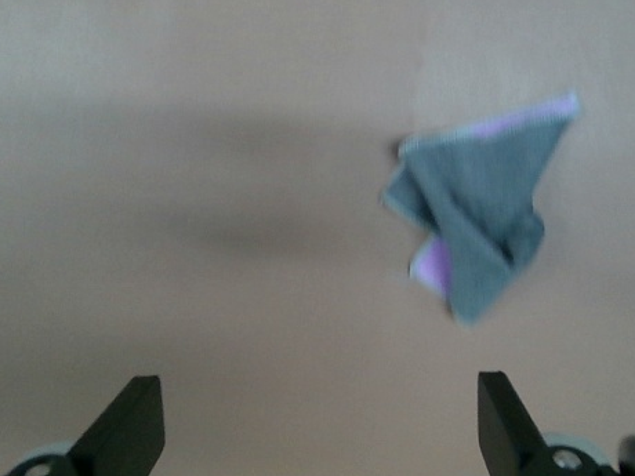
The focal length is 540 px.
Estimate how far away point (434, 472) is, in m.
0.470
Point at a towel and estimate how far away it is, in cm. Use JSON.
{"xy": [476, 207], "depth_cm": 41.7}
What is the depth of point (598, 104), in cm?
42.6
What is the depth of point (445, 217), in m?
0.415
